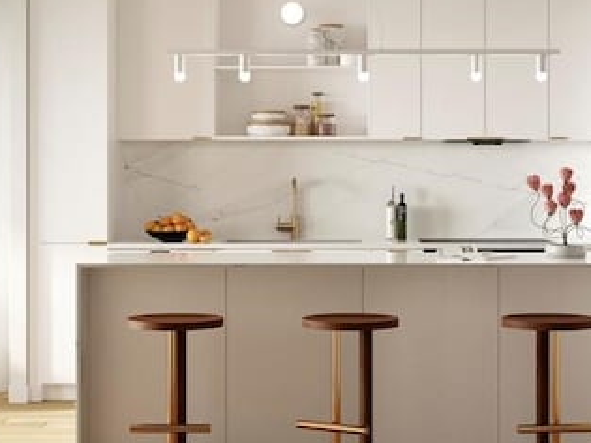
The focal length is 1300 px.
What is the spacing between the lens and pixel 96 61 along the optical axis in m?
7.69

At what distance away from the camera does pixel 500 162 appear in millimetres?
8111

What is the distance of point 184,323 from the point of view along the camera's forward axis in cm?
536

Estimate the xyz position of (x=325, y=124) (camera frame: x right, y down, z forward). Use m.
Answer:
(0.18, -0.59, 8.01)

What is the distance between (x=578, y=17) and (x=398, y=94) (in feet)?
3.89

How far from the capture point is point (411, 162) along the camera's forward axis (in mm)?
8139

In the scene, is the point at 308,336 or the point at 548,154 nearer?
the point at 308,336

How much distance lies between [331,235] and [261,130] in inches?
31.9

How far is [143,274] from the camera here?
5.99 metres

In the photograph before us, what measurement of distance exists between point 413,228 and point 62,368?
2.28 meters

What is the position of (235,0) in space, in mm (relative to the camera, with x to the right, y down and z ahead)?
(-375, -1378, 8152)

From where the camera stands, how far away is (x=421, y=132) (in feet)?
25.7

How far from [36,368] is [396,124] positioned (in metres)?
2.57

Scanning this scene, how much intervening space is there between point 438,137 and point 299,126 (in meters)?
0.86

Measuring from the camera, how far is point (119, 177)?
26.4ft

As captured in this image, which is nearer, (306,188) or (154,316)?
(154,316)

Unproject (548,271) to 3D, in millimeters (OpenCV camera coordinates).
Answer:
(1144, 225, 5849)

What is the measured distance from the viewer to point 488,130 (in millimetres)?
7828

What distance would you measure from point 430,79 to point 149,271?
8.54ft

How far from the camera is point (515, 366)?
584 cm
